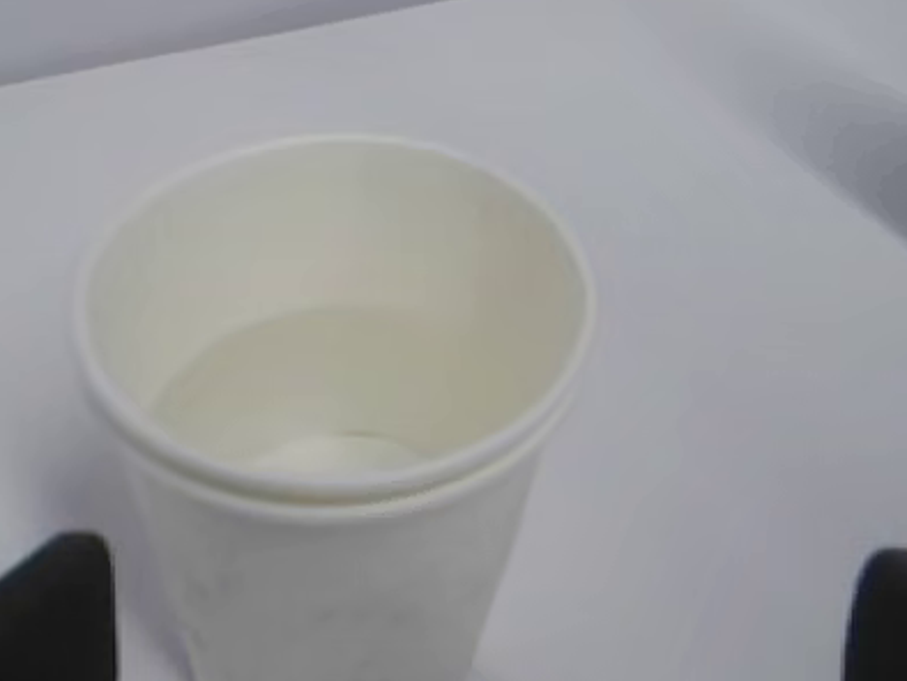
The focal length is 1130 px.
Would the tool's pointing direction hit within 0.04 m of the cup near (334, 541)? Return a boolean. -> True
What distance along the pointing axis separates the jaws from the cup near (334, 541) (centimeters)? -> About 1.4 cm.
